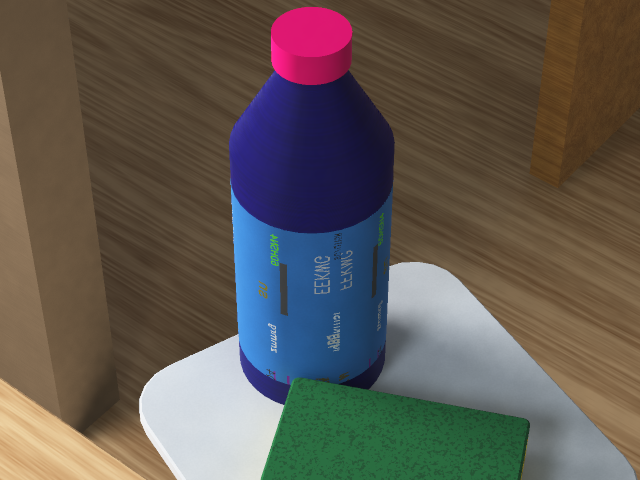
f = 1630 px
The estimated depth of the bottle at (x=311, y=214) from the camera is 0.620 meters.
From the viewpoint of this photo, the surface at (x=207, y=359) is 0.723 meters away.
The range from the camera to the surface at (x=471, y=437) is 0.662 meters.
